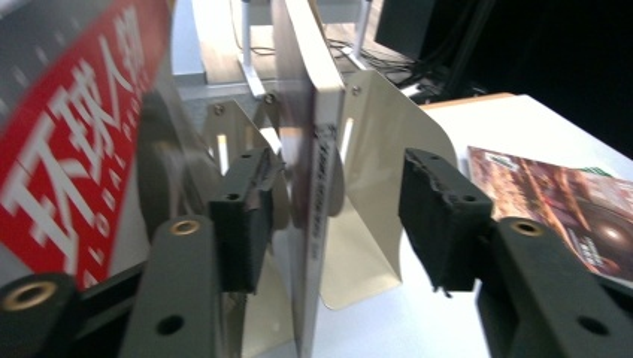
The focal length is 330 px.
Prompt: Given point [454, 328] and point [57, 172], return the one closer to the camera.
Response: point [57, 172]

Prompt: Quick one: depth of point [472, 151] (inches)?
Response: 18.8 in

Prompt: how far point [100, 88] from point [21, 130]
I need it in inches.
Response: 1.8 in

